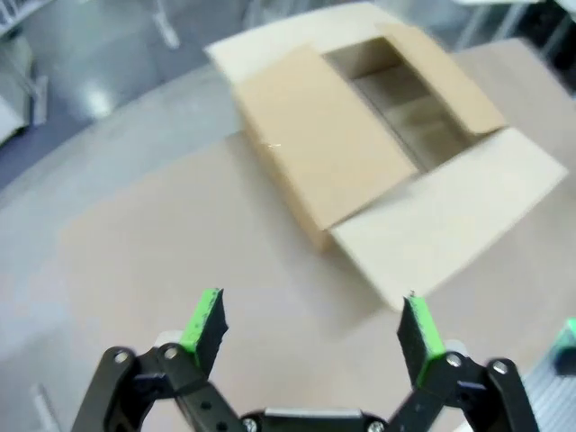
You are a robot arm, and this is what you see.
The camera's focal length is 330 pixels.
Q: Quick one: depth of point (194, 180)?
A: 49.5 centimeters
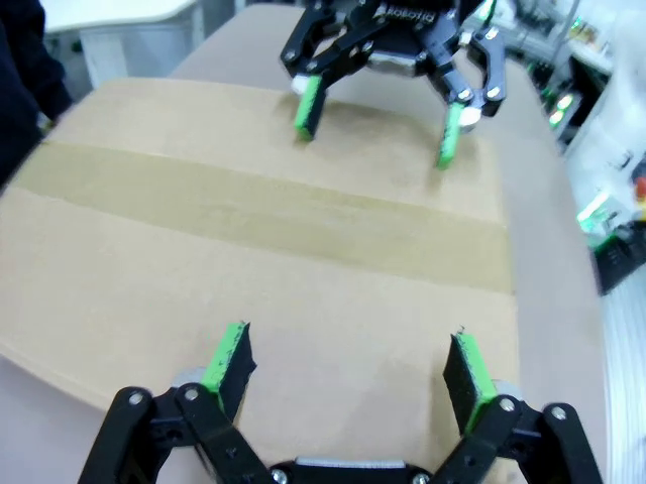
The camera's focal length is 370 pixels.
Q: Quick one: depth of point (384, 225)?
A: 19.1 centimeters
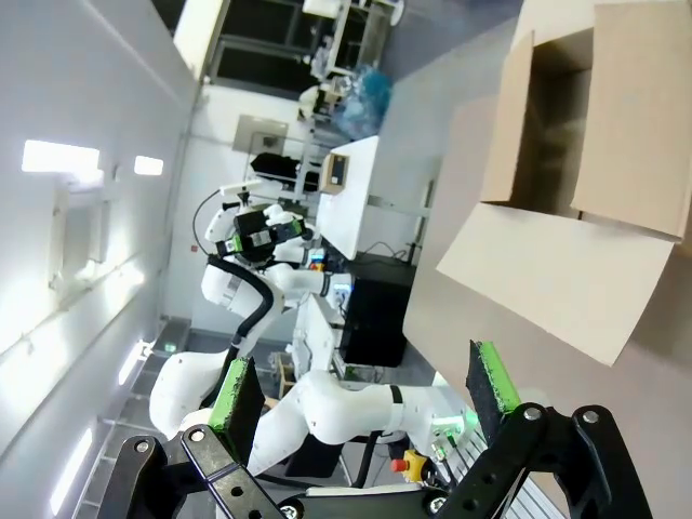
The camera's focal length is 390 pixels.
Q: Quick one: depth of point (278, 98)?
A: 435.2 centimeters
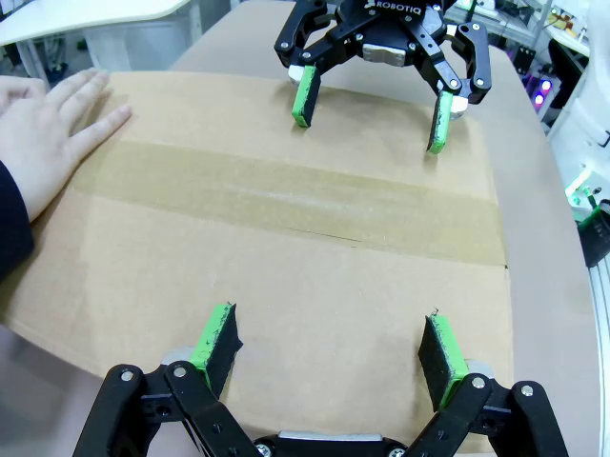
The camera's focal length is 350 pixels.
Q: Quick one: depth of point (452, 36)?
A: 21.9 centimeters
